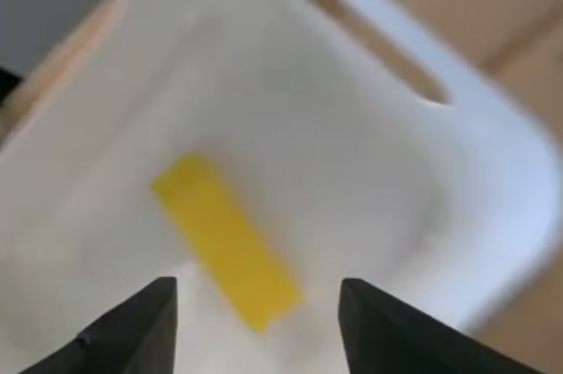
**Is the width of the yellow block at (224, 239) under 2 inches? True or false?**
True

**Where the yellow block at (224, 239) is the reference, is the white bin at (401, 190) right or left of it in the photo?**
right

